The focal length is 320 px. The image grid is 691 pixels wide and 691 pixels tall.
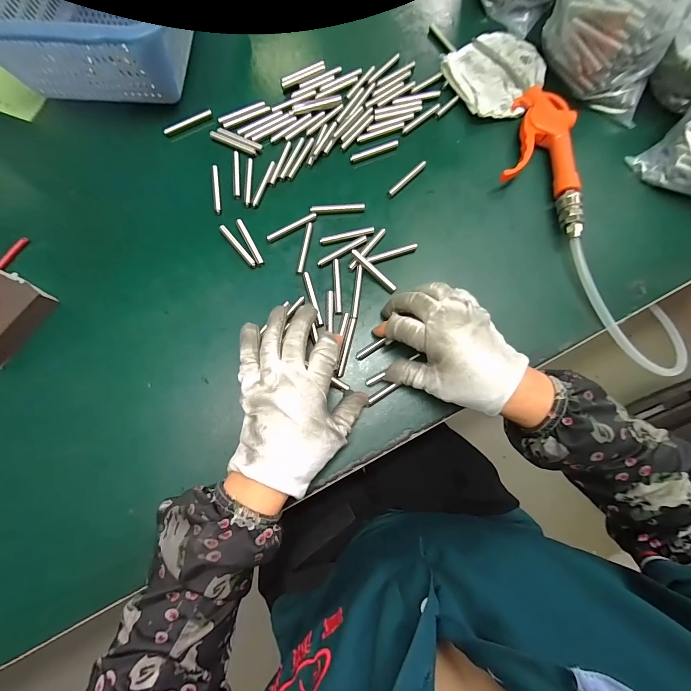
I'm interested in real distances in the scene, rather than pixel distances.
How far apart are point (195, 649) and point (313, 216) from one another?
1.199ft

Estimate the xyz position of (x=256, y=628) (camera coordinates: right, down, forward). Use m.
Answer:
(-0.148, 0.469, 0.525)

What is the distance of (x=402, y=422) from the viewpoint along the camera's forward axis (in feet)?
0.97

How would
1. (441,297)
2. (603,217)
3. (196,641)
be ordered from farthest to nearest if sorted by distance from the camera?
1. (603,217)
2. (441,297)
3. (196,641)

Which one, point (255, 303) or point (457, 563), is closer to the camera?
point (457, 563)

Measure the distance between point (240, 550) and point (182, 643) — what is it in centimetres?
5.9

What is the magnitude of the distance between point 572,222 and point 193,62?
19.36 inches

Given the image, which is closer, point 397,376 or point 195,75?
point 397,376

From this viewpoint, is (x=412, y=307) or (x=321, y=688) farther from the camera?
(x=412, y=307)

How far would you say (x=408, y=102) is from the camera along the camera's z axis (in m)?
0.38

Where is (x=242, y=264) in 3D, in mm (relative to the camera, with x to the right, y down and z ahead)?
(-108, -84, 332)

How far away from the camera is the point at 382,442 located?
291 mm

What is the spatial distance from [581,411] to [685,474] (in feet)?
0.24

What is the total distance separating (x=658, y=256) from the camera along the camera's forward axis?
34.8cm

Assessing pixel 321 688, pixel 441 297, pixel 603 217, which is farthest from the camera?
pixel 603 217

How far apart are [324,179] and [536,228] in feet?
0.78

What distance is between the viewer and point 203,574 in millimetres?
206

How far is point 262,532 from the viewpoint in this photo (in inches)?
8.92

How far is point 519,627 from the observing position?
17.1cm

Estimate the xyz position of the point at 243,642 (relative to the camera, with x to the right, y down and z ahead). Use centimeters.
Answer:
(-16.4, 48.0, 51.4)

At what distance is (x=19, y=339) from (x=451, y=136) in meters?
0.51

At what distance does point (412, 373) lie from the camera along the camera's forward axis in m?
0.28

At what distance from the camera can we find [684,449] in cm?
23.4
